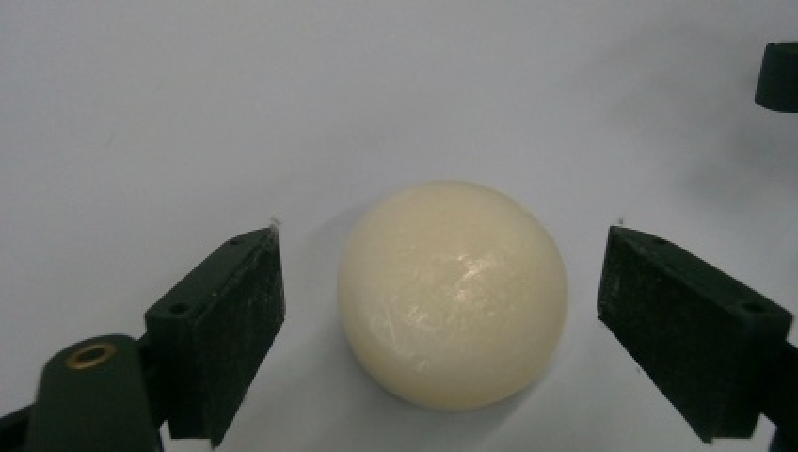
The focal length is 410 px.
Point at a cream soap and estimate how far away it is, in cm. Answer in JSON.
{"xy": [454, 292], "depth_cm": 10.6}
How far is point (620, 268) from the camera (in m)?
0.088
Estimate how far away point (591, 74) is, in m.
0.212
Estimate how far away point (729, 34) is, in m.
0.238
